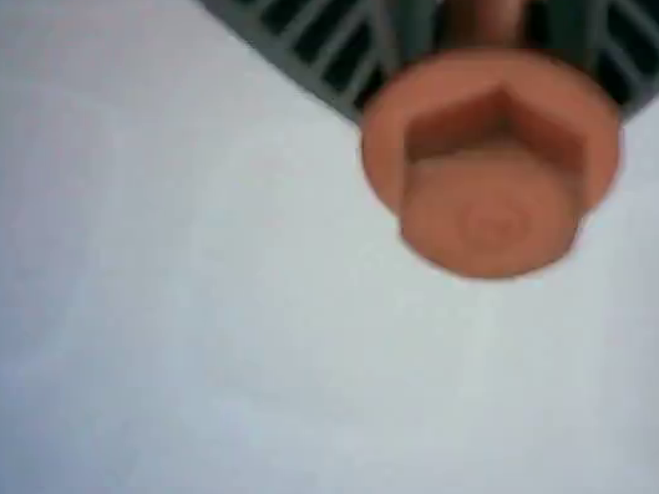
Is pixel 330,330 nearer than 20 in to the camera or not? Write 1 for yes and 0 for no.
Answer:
1
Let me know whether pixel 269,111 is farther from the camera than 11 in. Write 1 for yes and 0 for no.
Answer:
0
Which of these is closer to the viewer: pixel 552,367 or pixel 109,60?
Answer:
pixel 109,60
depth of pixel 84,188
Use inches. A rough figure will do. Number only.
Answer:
8
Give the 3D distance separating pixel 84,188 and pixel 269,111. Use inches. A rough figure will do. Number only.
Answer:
3
